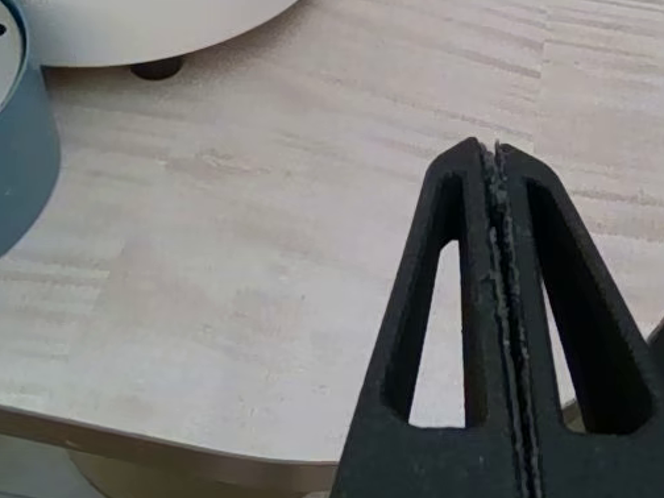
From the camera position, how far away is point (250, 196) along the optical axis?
0.979 ft

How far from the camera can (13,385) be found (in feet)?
0.83

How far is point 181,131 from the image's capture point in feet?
1.04

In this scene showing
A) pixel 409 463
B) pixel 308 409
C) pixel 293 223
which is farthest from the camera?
pixel 293 223

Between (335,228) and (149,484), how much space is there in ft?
2.63

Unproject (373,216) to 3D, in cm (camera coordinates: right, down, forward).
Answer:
(1.5, -1.1, 29.4)

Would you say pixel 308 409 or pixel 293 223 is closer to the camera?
pixel 308 409

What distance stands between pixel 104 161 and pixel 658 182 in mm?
202

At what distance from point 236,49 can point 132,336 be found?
136 millimetres

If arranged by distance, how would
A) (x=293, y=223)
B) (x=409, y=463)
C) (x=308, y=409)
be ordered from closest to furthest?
(x=409, y=463) < (x=308, y=409) < (x=293, y=223)

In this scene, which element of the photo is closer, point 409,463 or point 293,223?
point 409,463

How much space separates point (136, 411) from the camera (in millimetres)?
248

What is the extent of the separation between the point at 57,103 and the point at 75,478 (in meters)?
0.79

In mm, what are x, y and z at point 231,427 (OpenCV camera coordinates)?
(-28, 50, 246)

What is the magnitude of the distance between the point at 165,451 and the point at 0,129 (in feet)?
0.34

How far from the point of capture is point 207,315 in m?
0.27

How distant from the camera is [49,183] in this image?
11.46 inches

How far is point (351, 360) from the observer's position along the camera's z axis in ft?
0.85

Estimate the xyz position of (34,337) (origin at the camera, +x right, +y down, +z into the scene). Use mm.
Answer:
(-88, 26, 262)

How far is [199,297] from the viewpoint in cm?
27.3

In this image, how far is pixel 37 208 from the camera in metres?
0.29

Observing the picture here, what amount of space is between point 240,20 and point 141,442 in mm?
160
